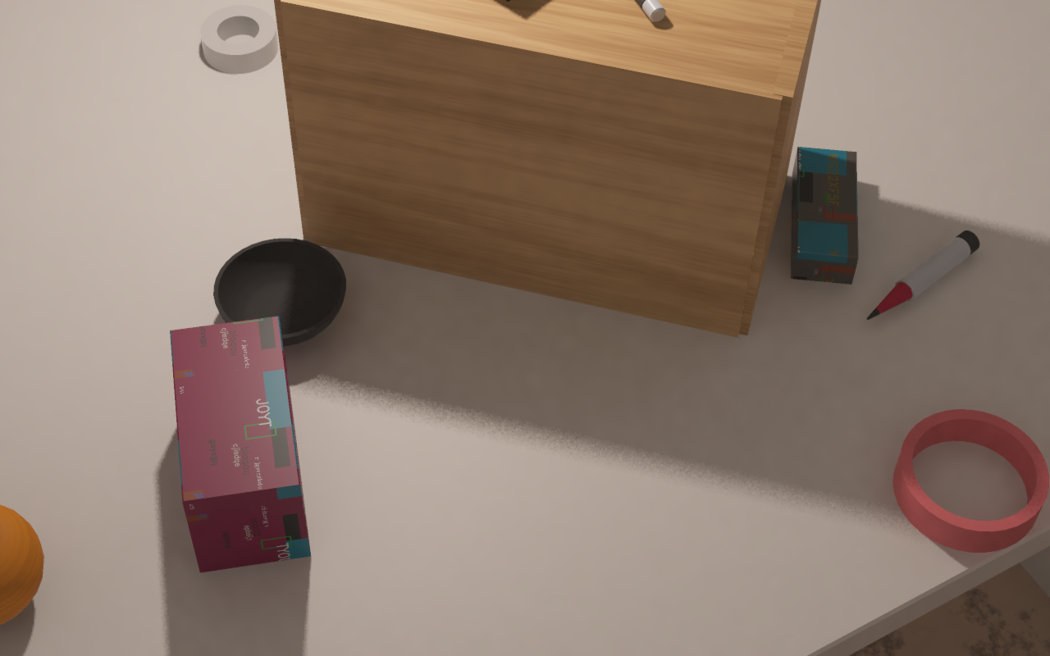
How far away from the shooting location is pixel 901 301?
115.0cm

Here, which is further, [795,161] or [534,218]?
[795,161]

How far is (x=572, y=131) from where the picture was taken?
1.035 metres

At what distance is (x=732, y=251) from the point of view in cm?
107.7

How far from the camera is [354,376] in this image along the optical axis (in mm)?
1113

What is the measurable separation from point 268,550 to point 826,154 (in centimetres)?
48.9

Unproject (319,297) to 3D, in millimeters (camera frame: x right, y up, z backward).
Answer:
(-139, 21, -1147)

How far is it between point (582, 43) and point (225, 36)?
41.6 cm

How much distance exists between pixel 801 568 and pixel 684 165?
25.4 centimetres

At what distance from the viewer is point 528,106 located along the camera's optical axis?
102.9 centimetres

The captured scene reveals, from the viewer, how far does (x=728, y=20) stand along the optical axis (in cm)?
101.4

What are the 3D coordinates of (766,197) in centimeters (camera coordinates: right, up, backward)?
(14.7, 8.0, -103.8)

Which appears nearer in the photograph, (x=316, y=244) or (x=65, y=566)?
(x=65, y=566)

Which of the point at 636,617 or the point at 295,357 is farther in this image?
the point at 295,357

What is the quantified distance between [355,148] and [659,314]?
0.231 m

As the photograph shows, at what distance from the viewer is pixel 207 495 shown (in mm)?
961

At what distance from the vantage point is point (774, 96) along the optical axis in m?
0.973
